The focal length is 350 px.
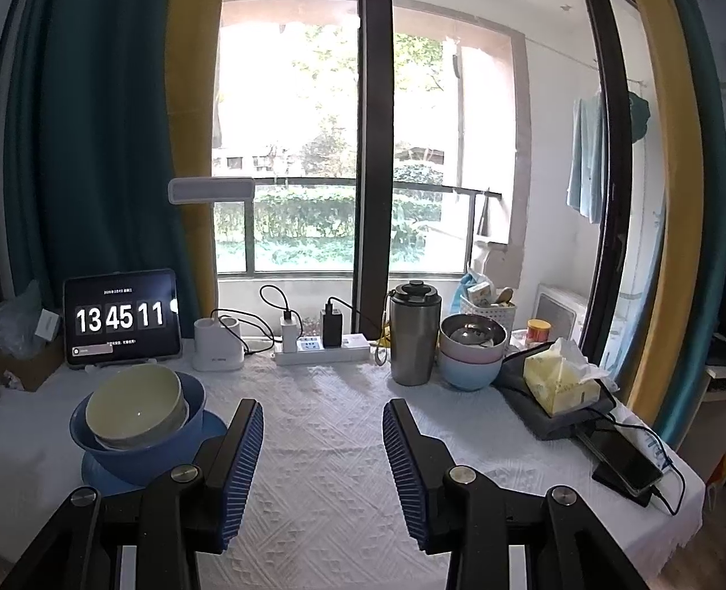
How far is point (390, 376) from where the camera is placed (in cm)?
62.4

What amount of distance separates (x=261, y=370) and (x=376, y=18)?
81.3 centimetres

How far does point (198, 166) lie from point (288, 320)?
13.27 inches

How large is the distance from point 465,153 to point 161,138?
211.3cm

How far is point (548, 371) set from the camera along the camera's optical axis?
1.641ft

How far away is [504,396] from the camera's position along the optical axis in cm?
55.2

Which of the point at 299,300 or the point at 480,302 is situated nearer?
the point at 480,302

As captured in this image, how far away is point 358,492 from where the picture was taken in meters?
0.35

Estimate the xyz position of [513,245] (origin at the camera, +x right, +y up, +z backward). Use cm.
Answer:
(106.7, 35.8, -231.3)

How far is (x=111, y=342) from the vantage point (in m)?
0.54

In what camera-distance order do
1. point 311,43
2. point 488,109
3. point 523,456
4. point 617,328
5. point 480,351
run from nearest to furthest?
1. point 523,456
2. point 480,351
3. point 617,328
4. point 311,43
5. point 488,109

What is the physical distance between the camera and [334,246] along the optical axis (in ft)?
7.26

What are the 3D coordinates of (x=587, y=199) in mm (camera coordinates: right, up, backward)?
(1227, 523, -1581)

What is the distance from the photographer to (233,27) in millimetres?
1535

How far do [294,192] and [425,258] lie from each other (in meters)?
0.99

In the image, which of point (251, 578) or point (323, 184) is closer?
point (251, 578)

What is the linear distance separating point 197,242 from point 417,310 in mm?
424

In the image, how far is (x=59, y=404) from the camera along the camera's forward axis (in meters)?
0.39

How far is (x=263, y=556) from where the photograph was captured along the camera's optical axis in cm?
25.6

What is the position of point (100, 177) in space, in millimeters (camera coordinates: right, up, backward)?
(-511, 247, -526)

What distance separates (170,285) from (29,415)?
37.7cm

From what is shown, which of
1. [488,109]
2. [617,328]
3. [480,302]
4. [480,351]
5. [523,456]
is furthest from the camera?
[488,109]

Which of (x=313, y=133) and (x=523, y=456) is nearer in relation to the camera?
(x=523, y=456)
